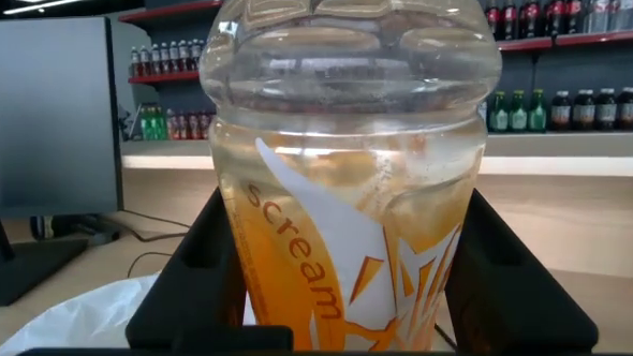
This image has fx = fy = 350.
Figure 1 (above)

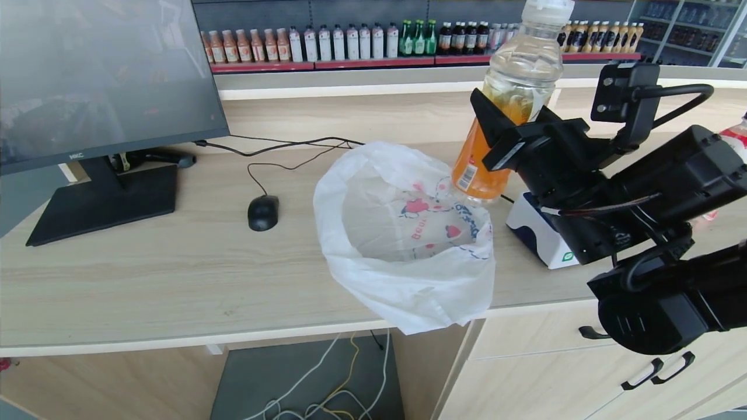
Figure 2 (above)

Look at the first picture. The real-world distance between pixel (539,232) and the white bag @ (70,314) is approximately 0.503 m.
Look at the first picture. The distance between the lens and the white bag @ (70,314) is 0.195 m.
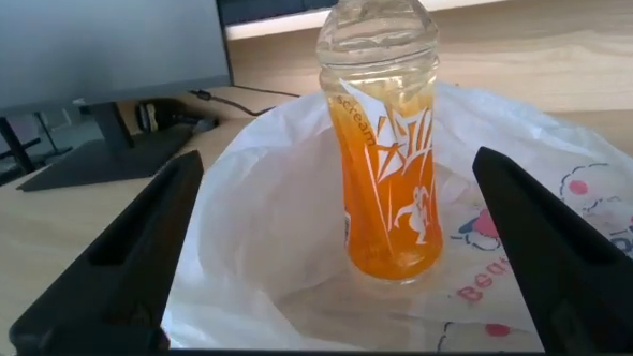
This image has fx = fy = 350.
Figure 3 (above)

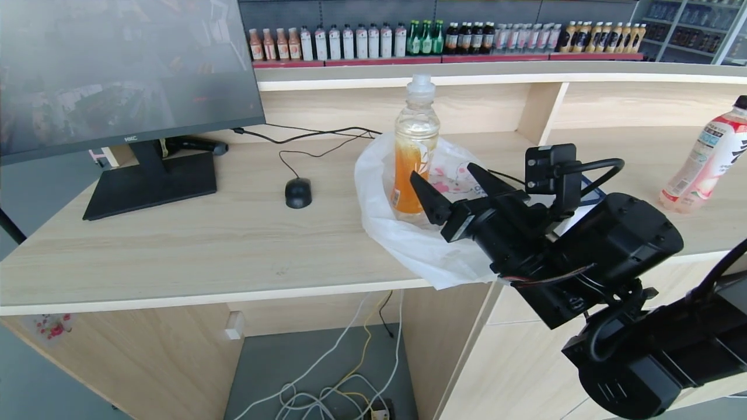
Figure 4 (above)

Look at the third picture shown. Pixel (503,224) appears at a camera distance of 0.103 m.
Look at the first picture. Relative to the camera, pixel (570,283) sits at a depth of 0.425 m.
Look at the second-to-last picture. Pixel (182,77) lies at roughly 0.513 m from the camera.
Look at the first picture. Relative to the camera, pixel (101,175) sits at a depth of 0.492 m.
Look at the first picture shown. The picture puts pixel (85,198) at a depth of 0.499 m.
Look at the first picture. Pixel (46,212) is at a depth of 0.511 m.
